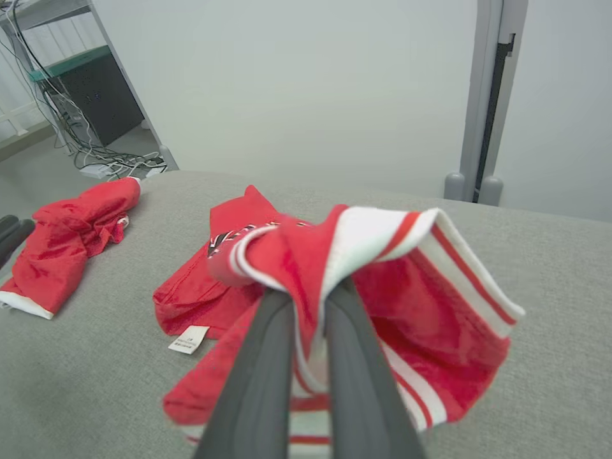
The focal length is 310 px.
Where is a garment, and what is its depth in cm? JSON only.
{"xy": [81, 222], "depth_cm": 43.2}
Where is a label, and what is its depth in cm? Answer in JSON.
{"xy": [186, 343], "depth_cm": 29.1}
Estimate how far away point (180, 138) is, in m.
1.057
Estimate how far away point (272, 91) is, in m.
0.756
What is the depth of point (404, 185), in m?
0.733
